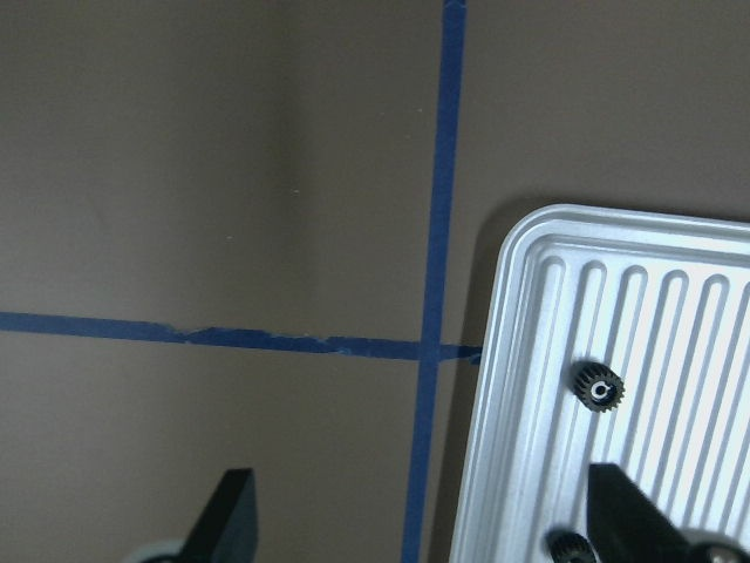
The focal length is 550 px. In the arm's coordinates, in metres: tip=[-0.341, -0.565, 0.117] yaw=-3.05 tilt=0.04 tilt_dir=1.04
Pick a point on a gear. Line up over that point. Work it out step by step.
Gear: pixel (599, 388)
Where the gripper would land: (406, 361)
Offset right in the image ≈ 0.096 m
Offset up in the image ≈ -0.013 m
Image right, in the arm's axes = (cos(yaw), sin(yaw)) = (cos(-3.05), sin(-3.05)) = (-0.996, -0.091)
Image up, in the arm's axes = (-sin(yaw), cos(yaw)) = (0.091, -0.996)
Move = offset right × image right + offset up × image up = 0.096 × (-0.996, -0.091) + (-0.013) × (0.091, -0.996) = (-0.097, 0.004) m
Target = tip + move = (-0.341, -0.565) + (-0.097, 0.004) = (-0.438, -0.561) m
Length of the move = √((-0.097)² + 0.004²) = 0.097 m
Already lined up (within 0.02 m)? 0.097 ≥ 0.02, so no
